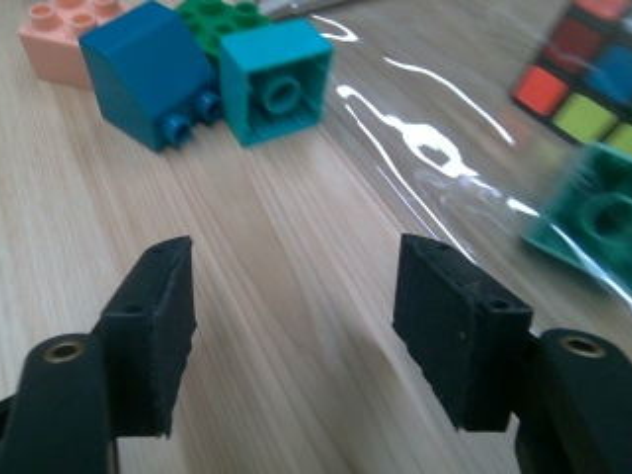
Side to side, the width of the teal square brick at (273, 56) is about 3.5 cm.
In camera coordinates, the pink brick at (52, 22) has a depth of 15.2 cm.
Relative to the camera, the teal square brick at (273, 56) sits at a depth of 13.0 cm.
